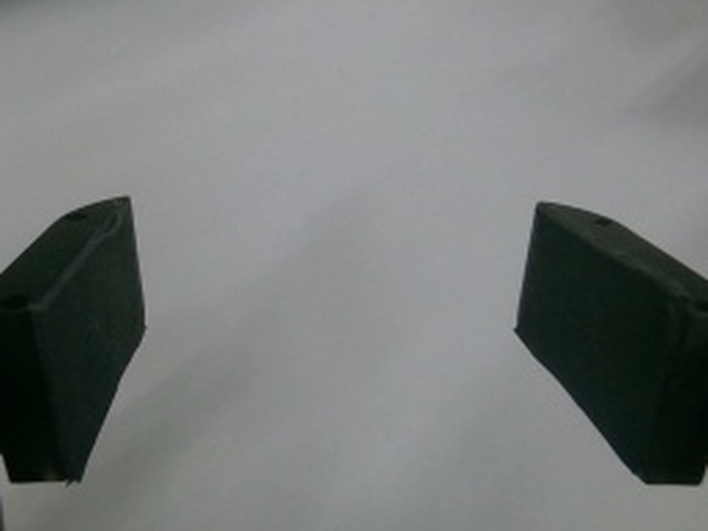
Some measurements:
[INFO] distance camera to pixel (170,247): 154 mm
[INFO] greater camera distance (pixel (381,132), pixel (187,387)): pixel (381,132)
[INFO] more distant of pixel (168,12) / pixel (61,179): pixel (168,12)
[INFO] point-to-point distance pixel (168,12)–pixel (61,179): 73 mm
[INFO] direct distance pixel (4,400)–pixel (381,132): 150 mm
